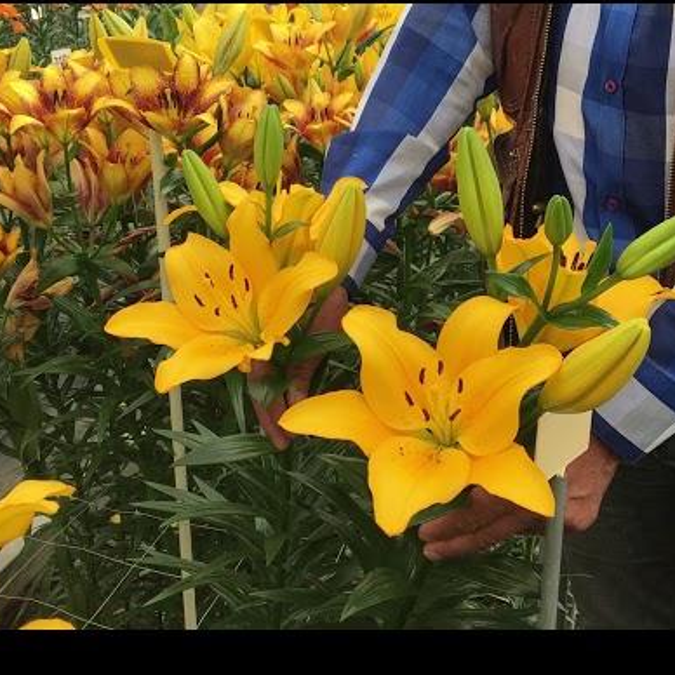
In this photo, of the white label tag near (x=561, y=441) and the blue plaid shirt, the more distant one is the blue plaid shirt.
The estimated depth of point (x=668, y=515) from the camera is 1.4 meters.
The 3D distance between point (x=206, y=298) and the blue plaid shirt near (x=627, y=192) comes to 0.4 meters.
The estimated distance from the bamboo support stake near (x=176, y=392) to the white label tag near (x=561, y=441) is 0.4 meters.
